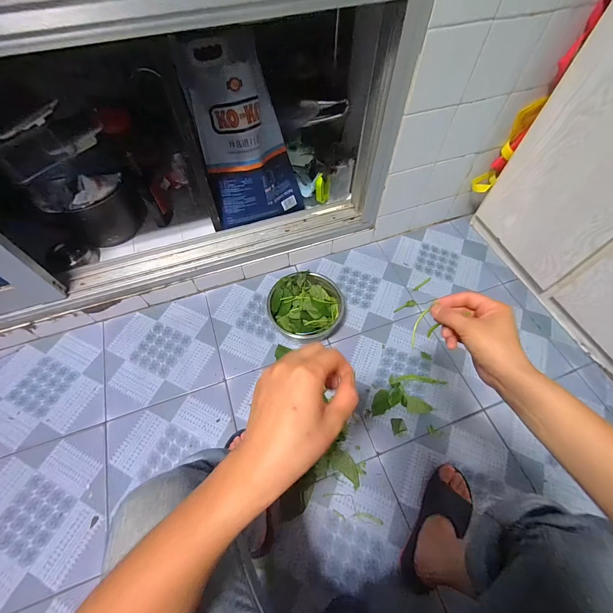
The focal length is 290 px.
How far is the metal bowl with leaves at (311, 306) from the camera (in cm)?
84.4
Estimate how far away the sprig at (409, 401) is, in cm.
75.0
